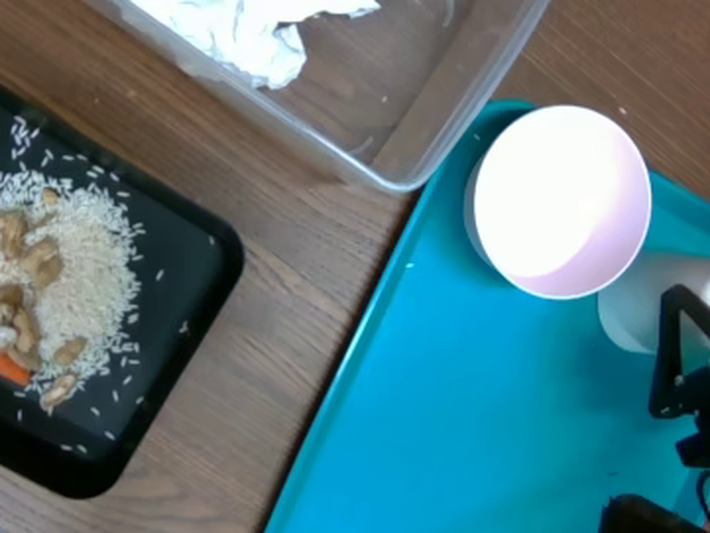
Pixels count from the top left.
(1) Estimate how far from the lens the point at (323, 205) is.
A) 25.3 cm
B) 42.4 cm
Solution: B)
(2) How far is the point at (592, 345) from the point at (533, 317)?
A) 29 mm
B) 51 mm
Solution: B)
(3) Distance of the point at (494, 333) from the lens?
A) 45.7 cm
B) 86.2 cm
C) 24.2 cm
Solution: A)
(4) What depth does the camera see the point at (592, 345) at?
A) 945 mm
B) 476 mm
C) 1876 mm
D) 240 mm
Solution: B)
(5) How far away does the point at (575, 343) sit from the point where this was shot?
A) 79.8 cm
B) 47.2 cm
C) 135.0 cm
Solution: B)
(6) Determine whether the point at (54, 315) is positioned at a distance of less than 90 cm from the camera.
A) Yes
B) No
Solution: A)
